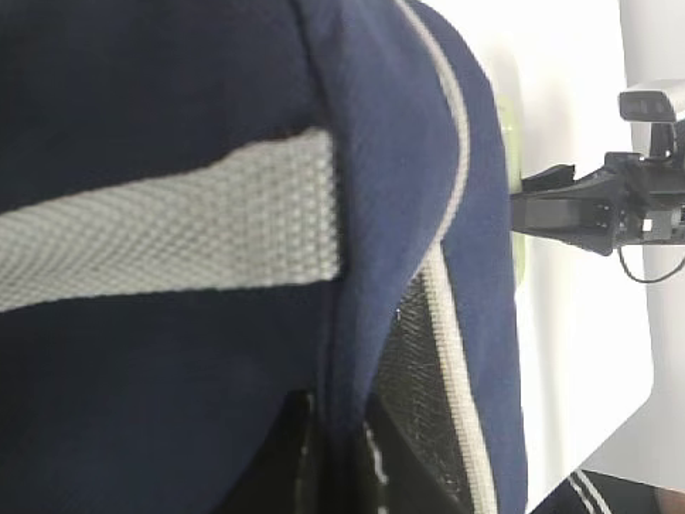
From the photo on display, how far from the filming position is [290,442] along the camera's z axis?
0.10m

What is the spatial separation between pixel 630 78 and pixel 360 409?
785mm

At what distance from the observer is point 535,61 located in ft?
2.02

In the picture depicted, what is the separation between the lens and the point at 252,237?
0.09 metres

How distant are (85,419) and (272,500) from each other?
2.55 inches

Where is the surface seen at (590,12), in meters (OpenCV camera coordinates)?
(0.239, -0.237, 0.691)

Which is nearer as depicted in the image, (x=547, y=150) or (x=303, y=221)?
(x=303, y=221)

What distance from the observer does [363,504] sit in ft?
0.27

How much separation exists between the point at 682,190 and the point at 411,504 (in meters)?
0.46

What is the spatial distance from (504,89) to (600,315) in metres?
0.27

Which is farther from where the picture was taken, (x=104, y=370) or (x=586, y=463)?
(x=586, y=463)

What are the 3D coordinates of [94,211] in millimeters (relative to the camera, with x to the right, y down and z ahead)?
(-32, -6, 90)

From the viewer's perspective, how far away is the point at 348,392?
0.306ft

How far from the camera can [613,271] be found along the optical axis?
740 mm

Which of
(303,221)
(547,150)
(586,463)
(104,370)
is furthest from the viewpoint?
(586,463)

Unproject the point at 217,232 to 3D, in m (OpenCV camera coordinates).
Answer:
(-0.016, -0.003, 0.087)

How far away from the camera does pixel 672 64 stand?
0.76 m

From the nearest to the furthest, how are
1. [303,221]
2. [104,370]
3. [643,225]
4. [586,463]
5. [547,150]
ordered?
1. [303,221]
2. [104,370]
3. [643,225]
4. [547,150]
5. [586,463]

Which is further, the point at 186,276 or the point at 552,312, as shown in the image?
the point at 552,312

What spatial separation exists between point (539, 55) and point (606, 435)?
38.7 centimetres

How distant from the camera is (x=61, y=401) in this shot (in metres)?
0.13

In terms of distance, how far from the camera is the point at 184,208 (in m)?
0.09

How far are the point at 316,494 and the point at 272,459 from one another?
11 millimetres
